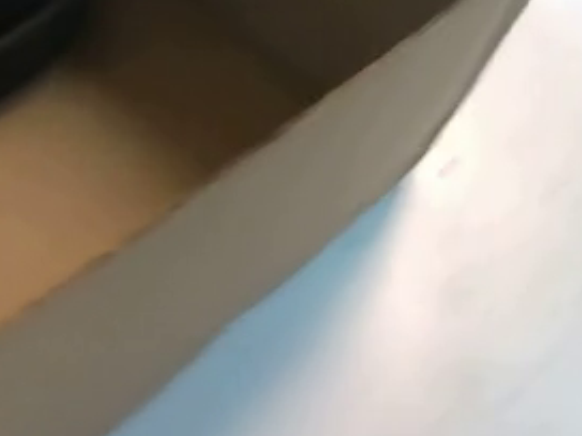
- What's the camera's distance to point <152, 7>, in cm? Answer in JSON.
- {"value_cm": 44.8}
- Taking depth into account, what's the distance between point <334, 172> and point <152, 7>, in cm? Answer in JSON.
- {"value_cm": 14.2}
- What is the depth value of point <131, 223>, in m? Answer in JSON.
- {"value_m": 0.392}
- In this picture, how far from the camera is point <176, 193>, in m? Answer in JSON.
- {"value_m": 0.405}
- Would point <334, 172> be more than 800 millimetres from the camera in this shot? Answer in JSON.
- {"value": false}
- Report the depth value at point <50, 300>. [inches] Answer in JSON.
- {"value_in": 8.6}
